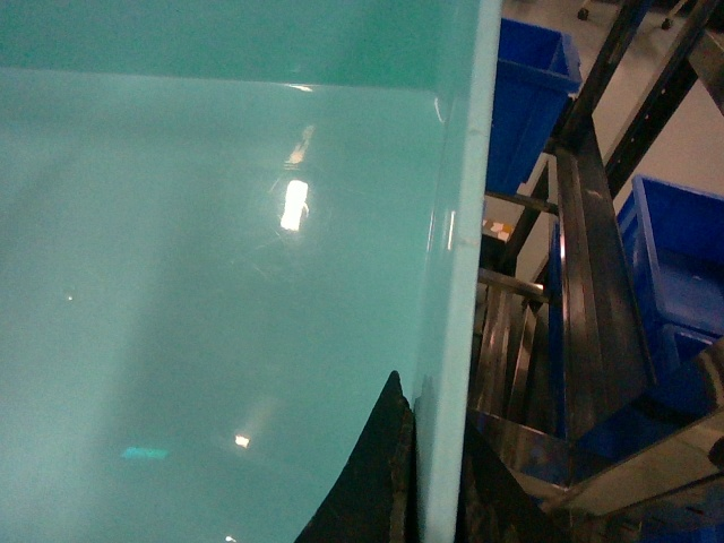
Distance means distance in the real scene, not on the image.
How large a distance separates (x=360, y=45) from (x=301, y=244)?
80 millimetres

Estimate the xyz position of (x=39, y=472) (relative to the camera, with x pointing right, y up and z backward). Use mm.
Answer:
(-120, -68, -163)

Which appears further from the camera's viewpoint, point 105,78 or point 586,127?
point 586,127

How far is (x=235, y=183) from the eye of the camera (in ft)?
0.616

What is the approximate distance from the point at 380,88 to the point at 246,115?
0.059 metres

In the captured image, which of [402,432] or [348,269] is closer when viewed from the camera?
[402,432]

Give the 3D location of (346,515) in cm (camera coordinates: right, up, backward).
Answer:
(-0.3, -3.2, -6.3)

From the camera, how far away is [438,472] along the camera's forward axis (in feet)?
0.230

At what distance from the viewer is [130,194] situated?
7.62 inches

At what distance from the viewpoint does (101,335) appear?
7.00 inches

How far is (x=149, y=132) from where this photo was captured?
20.0 centimetres

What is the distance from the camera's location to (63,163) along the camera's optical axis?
0.660 ft

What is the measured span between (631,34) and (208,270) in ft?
2.931

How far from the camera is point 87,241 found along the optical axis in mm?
190

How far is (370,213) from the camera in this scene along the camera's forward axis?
0.176 meters

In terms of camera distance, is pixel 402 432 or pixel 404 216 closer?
pixel 402 432

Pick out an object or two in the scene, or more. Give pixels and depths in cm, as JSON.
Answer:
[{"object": "wall", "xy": [457, 284], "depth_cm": 7.6}]

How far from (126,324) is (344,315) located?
8.7 cm
